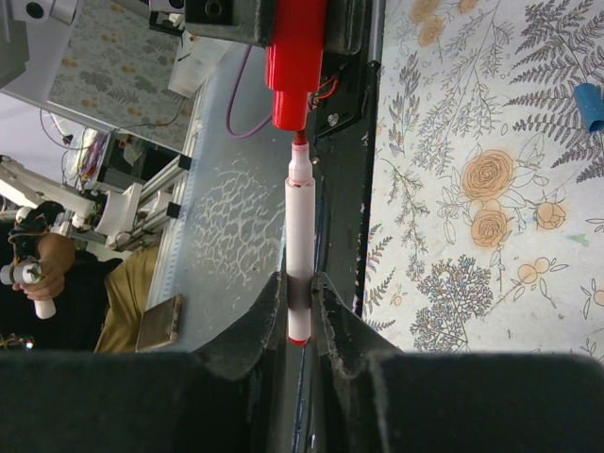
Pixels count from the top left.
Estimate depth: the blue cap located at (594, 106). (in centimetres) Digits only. 24.2
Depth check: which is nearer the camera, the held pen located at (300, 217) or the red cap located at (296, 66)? red cap
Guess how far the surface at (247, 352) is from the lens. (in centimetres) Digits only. 7.8
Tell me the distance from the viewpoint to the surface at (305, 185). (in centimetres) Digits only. 12.4
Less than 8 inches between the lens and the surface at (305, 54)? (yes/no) Yes
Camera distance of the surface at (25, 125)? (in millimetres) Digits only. 2900
